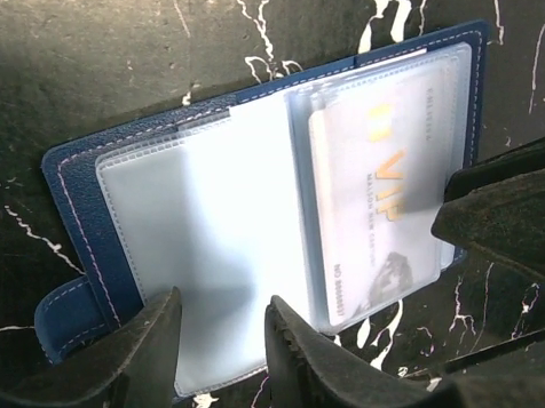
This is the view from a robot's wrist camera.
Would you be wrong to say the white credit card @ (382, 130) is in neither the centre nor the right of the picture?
yes
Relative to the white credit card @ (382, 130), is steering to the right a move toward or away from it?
toward
